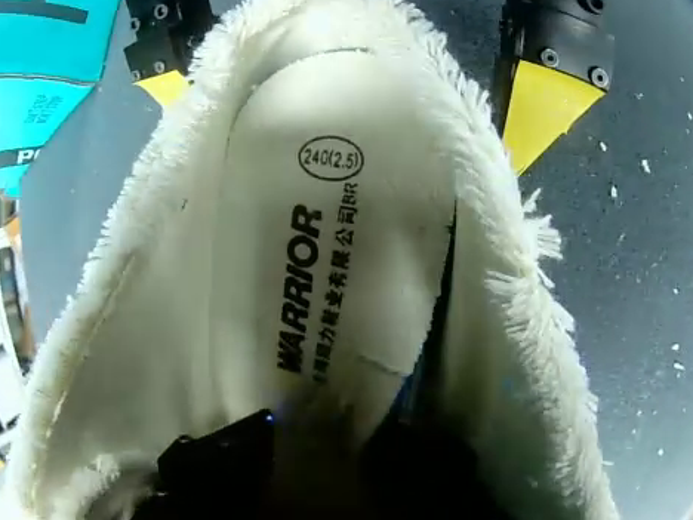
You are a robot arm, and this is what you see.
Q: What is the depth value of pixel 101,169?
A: approx. 14.3 centimeters
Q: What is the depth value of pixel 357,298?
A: approx. 8.0 centimeters
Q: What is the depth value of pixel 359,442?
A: approx. 8.0 centimeters
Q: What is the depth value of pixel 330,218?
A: approx. 8.0 centimeters
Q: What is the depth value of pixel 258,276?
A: approx. 8.4 centimeters
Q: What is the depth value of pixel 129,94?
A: approx. 12.8 centimeters
